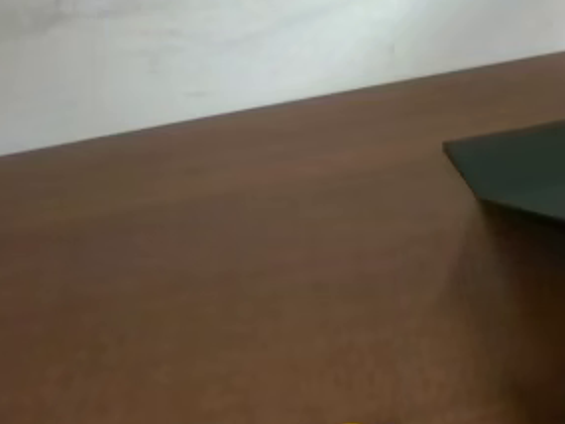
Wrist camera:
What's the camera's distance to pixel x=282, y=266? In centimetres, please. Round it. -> 41 cm
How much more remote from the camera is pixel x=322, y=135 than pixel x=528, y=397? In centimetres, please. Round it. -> 26 cm
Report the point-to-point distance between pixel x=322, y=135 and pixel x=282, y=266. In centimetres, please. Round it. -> 18 cm
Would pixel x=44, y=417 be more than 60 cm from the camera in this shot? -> no
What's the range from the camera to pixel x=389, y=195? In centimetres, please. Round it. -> 46 cm
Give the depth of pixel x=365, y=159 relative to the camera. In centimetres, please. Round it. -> 51 cm
